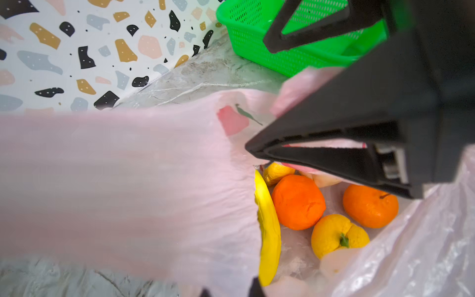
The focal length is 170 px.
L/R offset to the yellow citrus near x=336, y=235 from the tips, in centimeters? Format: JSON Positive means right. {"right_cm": 12.7}
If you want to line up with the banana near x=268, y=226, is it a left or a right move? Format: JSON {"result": "right"}
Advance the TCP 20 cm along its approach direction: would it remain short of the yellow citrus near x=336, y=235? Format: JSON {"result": false}
